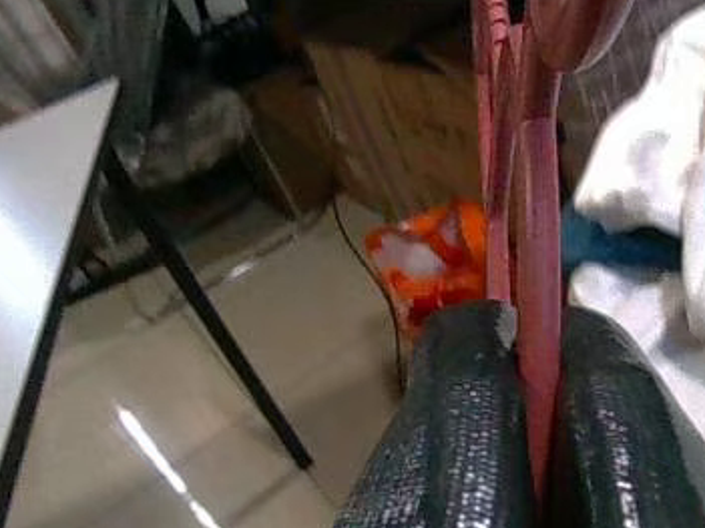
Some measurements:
The camera's distance to pixel (523, 458) comes out to 6.6 centimetres.
Looking through the camera, pixel (699, 352) is about 27.1 centimetres away.
Of the two, pixel (587, 434) and pixel (422, 249), the farther is pixel (422, 249).
The distance separating pixel (569, 420) and pixel (591, 386) is roughly 0.4 centimetres.
From where the picture was taken, pixel (569, 420) is about 6.8 centimetres away.
Pixel (601, 524) is at a depth of 5.9 centimetres.
Going straight from pixel (523, 458) to pixel (587, 434) covers 0.6 centimetres.
